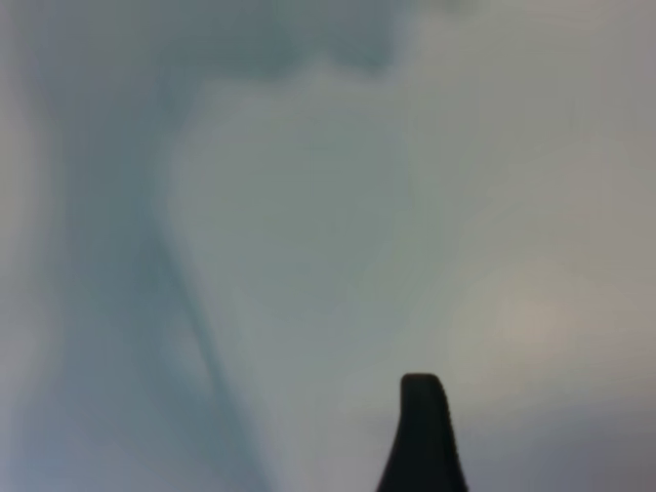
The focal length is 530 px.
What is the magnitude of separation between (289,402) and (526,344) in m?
0.12

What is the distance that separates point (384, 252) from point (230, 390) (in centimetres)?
11.0

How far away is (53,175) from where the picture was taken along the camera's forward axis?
24.5 cm

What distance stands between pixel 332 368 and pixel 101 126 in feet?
0.52

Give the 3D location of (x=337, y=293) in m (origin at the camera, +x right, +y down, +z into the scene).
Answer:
(0.002, 0.030, 0.260)

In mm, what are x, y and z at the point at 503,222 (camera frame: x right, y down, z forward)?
(79, -4, 248)

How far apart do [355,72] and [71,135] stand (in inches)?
5.12

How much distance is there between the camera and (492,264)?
9.99 inches

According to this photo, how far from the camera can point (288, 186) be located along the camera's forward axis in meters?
0.24

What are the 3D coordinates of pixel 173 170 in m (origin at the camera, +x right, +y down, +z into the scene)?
(-0.074, -0.028, 0.243)

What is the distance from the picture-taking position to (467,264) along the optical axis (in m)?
0.25

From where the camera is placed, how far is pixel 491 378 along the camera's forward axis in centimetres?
27.3

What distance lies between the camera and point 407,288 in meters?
0.26

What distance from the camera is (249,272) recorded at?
25.8cm

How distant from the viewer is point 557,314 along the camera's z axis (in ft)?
0.86

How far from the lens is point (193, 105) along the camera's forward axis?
23.4 cm

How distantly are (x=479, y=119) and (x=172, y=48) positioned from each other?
0.446 ft
